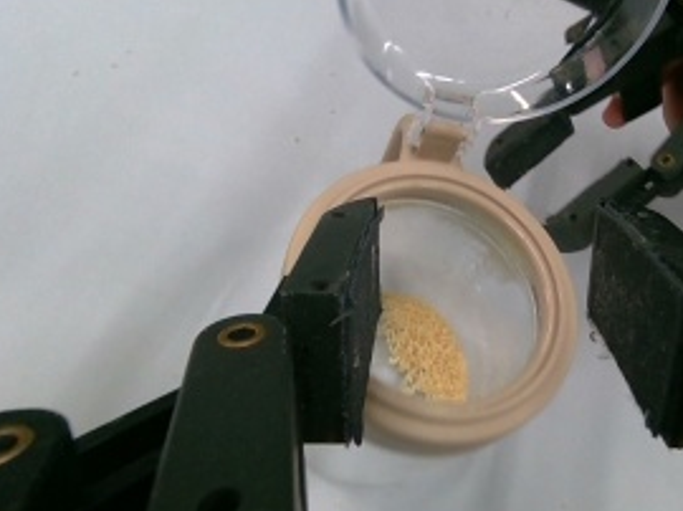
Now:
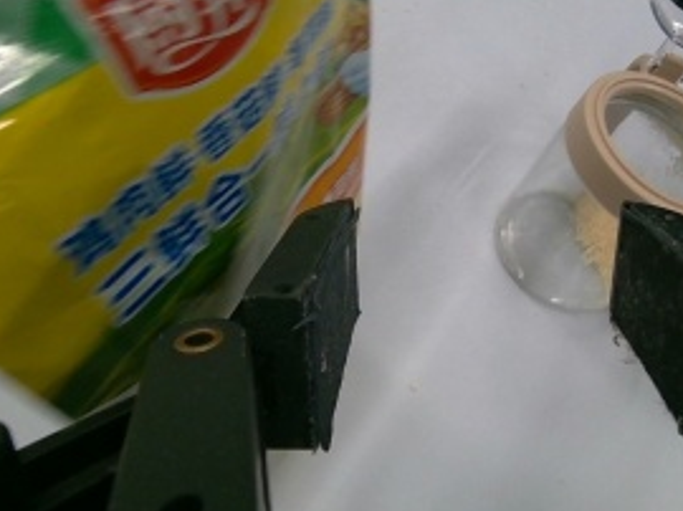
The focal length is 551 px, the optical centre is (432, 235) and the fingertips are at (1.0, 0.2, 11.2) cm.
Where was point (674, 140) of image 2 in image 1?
[474, 235]
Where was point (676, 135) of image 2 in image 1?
[470, 231]
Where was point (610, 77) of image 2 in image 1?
[355, 179]
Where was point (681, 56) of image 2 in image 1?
[445, 127]
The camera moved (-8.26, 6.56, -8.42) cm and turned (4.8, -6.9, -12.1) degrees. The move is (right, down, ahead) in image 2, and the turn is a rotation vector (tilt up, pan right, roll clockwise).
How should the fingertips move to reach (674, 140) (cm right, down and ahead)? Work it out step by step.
Match in image 1: (474, 235)
Lens distortion: small
Corrected for the turn = (474, 235) rotated by (-4.8, 6.9, 12.1) degrees = (536, 297)
Disparity in y = 297 − 140 = 157 px
Pixels from centre = 297 − 235 = 62 px
Depth = (focal length × move down − pixels from centre × move ahead) / disparity = (551 × 6.56 − 62 × (-8.42)) / 157 = (3614.56 − (-522.04)) / 157 = 4136.6 / 157 = 26.3 cm
Right of the camera = (x − centre x) × depth / focal length = (674 − 432) × 26.3 / 551 = 11.6 cm
Down from the camera = (y − centre y) × depth / focal length = (140 − 235) × 26.3 / 551 = -4.5 cm
Offset = (right, down, depth) − fingertips = (11.6, -4.5, 26.3) − (1.0, 0.2, 11.2) = (10.6, -4.7, 15.1) cm
Would the fingertips close on that exact spot? no
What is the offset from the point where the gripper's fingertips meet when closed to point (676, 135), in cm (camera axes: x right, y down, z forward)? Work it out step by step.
Match in image 1: (470, 231)
Lens distortion: small
Corrected for the turn = (470, 231) rotated by (-4.8, 6.9, 12.1) degrees = (532, 293)
Disparity in y = 293 − 135 = 158 px
Pixels from centre = 293 − 235 = 58 px
Depth = (focal length × move down − pixels from centre × move ahead) / disparity = (551 × 6.56 − 58 × (-8.42)) / 158 = (3614.56 − (-488.36)) / 158 = 4102.92 / 158 = 26.0 cm
Right of the camera = (x − centre x) × depth / focal length = (676 − 432) × 26.0 / 551 = 11.5 cm
Down from the camera = (y − centre y) × depth / focal length = (135 − 235) × 26.0 / 551 = -4.7 cm
Offset = (right, down, depth) − fingertips = (11.5, -4.7, 26.0) − (1.0, 0.2, 11.2) = (10.5, -4.9, 14.8) cm
Would the fingertips close on that exact spot? no
